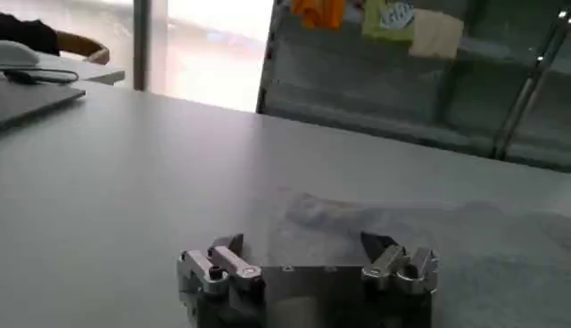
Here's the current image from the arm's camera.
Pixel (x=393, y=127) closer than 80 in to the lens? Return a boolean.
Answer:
True
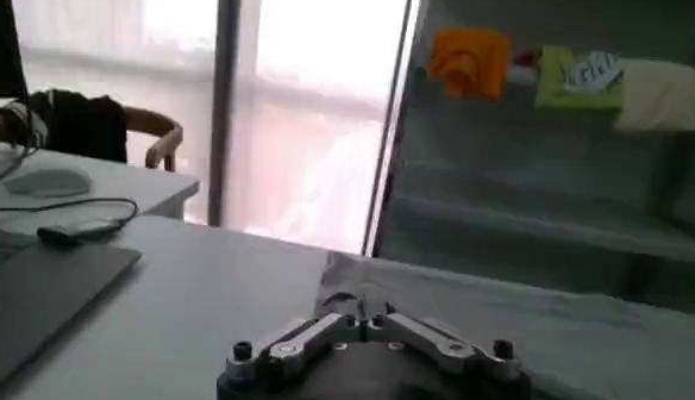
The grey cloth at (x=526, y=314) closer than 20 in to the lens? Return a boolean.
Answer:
True
